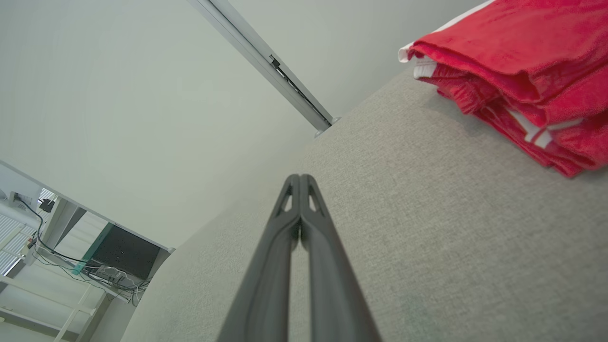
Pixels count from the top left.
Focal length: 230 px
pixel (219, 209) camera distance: 0.971 m
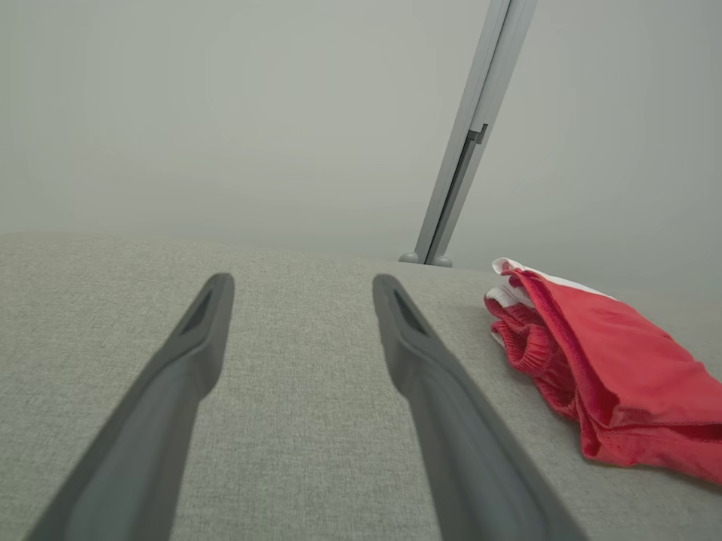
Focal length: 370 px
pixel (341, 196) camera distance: 0.692 m
